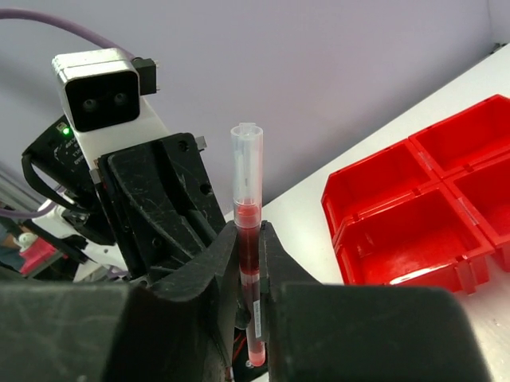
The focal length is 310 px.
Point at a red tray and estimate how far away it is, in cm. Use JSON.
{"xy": [420, 240], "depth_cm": 45.5}
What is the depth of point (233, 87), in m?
0.623
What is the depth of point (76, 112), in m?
0.177
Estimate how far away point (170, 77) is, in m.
0.584
